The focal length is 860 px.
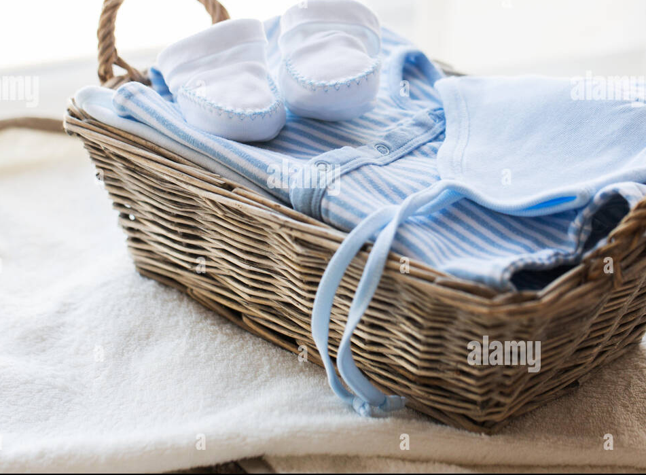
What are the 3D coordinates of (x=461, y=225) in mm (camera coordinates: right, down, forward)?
(110, -9, 689)

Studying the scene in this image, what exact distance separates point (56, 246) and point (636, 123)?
64 cm

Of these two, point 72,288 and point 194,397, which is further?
point 72,288

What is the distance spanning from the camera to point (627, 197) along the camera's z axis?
631mm

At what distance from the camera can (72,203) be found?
109 centimetres

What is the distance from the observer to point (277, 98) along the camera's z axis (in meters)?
0.83

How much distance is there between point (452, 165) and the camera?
744mm

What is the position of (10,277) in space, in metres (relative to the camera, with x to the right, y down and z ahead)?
(-0.34, 0.04, 0.94)

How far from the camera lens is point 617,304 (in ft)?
2.23

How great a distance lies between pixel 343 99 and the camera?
802mm

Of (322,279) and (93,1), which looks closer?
(322,279)

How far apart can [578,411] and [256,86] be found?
402 mm

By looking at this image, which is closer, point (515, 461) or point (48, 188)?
point (515, 461)

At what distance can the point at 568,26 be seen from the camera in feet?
5.14

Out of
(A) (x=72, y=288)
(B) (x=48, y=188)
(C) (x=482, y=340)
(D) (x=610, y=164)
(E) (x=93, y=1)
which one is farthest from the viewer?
(E) (x=93, y=1)

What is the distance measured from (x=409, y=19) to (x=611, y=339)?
144 centimetres

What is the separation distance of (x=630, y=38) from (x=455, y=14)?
0.31m

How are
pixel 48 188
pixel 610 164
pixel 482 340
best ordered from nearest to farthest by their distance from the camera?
pixel 482 340
pixel 610 164
pixel 48 188

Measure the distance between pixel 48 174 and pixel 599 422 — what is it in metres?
0.77

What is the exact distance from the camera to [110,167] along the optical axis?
0.84 metres

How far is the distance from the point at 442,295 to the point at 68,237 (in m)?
0.59

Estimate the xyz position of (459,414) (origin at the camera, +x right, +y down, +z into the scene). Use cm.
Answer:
(11, 14, 68)

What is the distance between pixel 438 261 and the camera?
63 centimetres
